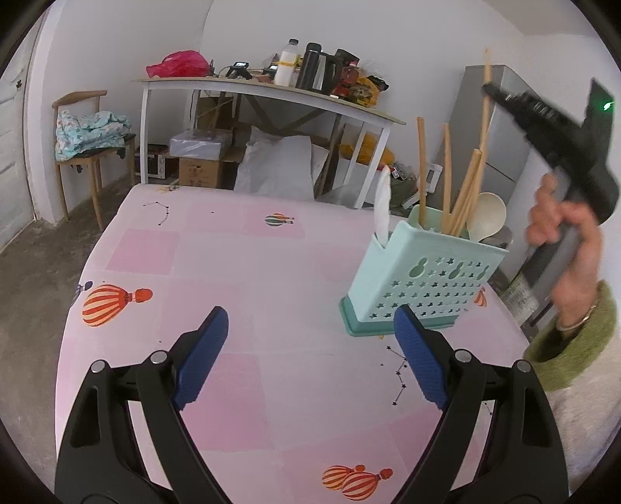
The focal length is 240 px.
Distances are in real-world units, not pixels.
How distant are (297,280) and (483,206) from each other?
0.26 m

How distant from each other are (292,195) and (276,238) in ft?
3.88

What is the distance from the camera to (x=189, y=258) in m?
0.28

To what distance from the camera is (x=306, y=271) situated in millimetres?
327

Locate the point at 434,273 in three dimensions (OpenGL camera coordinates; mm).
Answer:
(121, -27, -214)

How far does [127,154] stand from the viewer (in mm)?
986

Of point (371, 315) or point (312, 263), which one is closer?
point (371, 315)

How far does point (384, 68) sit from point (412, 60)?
30.0 centimetres

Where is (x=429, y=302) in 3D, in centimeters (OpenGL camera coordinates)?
(13.5, -6.4, -24.6)

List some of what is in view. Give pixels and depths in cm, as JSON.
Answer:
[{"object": "pink bench", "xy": [241, 264], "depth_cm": 30.2}, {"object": "mint utensil holder", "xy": [423, 279], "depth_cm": 21.6}, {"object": "cream spoon", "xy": [487, 217], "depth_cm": 24.3}]

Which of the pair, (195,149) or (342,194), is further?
(342,194)

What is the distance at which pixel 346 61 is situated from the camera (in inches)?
52.79

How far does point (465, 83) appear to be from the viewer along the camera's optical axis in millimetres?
1477

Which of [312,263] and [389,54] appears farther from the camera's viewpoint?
[389,54]

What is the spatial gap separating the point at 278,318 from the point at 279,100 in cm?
185.1

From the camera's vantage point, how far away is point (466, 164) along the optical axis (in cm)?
156.2

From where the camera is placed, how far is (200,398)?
0.15 meters

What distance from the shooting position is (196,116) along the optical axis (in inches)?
56.01
